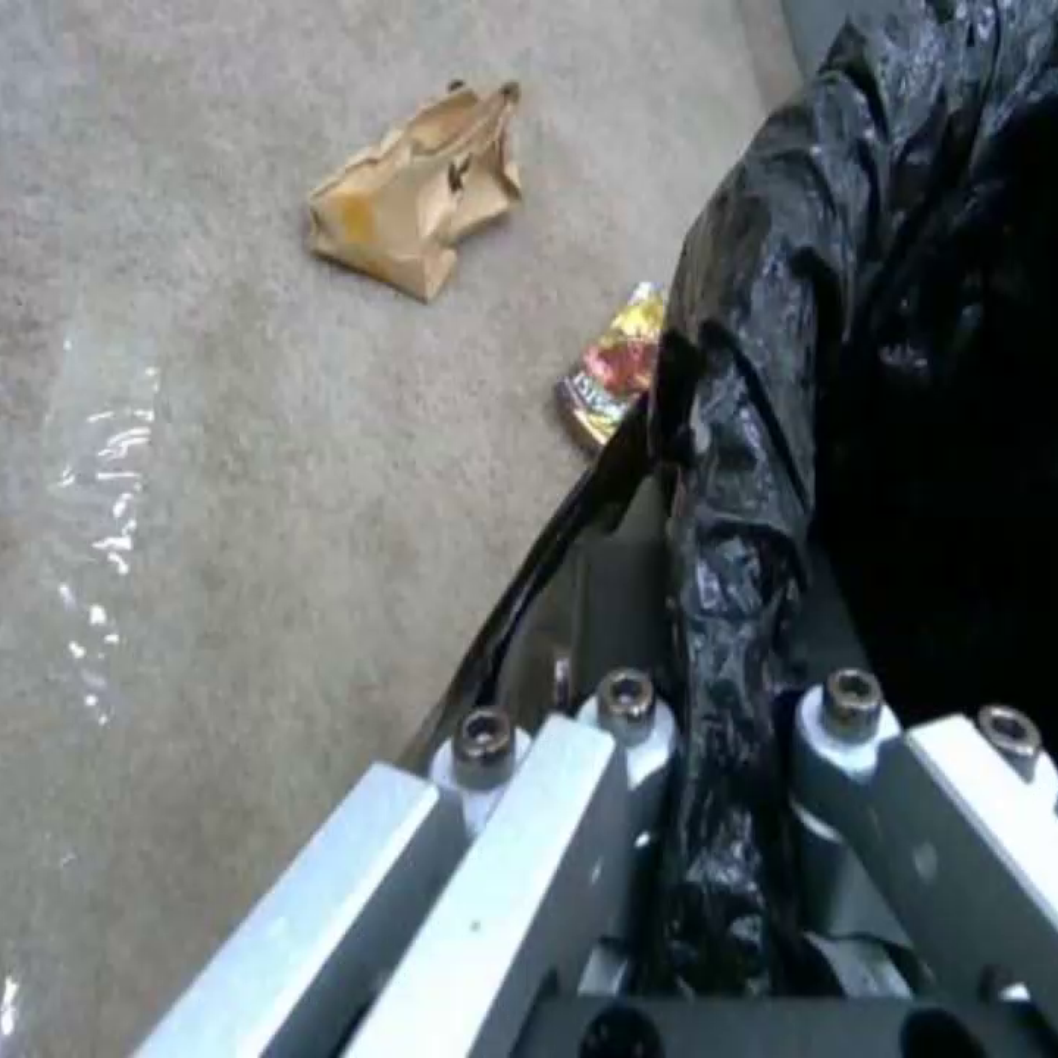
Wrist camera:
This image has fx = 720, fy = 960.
Estimate the actual length of the tan scrap at (416, 190).
Answer:
17.5 cm
i need the depth for the tan scrap at (416, 190)
Answer:
50.1 cm
Can you tell me whether the brown-gold snack wrapper at (612, 368) or the crinkly black bag at (1041, 368) is closer to the camera?
Answer:
the crinkly black bag
